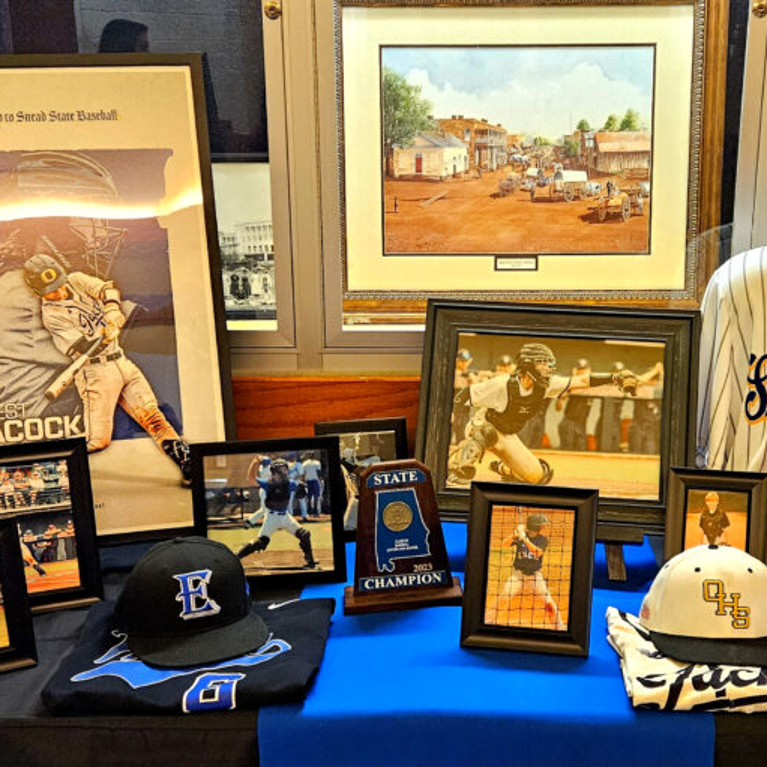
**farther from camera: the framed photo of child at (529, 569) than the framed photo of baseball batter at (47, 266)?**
nope

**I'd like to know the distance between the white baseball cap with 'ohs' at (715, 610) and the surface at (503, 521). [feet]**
1.0

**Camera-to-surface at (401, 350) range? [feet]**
5.8

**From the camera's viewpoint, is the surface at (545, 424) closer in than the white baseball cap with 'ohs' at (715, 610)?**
nope

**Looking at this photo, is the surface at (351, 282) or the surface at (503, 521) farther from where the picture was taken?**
surface at (351, 282)

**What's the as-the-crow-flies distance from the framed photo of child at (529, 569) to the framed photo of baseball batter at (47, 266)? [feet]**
2.9

